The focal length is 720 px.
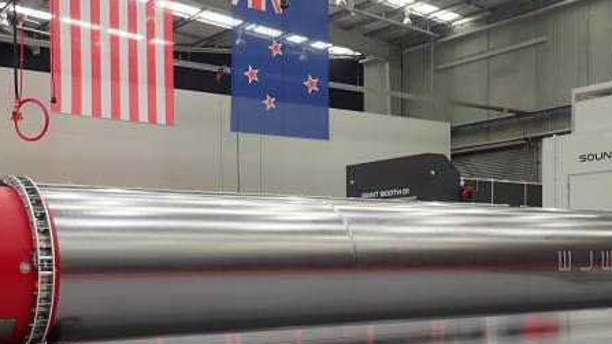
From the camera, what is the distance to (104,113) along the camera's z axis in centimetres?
581

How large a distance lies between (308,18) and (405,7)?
293 inches

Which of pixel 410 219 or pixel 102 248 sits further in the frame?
pixel 410 219

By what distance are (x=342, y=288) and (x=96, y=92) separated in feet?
10.1

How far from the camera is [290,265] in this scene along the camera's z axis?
350 centimetres

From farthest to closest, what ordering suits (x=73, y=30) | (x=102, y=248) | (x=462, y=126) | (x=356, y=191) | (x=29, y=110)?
(x=462, y=126), (x=356, y=191), (x=29, y=110), (x=73, y=30), (x=102, y=248)

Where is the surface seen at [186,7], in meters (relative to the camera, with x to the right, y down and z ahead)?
(-2.12, -2.91, 12.68)

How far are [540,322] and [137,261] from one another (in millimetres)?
3396

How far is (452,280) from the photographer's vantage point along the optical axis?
4053 mm

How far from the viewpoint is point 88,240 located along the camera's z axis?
2981mm

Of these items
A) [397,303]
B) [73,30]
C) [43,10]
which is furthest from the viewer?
[43,10]

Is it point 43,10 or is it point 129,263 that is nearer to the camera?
point 129,263

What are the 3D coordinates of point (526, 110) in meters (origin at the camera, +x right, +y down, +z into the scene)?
(4.29, -1.20, 14.42)

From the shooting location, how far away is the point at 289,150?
35.3 feet

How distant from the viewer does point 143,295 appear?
3.09m

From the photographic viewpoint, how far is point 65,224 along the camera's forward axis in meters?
2.97

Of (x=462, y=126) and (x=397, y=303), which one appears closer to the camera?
(x=397, y=303)

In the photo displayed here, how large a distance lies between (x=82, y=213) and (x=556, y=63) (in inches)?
492

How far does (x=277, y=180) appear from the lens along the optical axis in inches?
418

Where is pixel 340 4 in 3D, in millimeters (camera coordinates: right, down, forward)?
(596, -2986, 13007)

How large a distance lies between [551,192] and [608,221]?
2.94 meters

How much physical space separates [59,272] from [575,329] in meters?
3.47

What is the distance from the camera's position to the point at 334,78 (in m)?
16.7
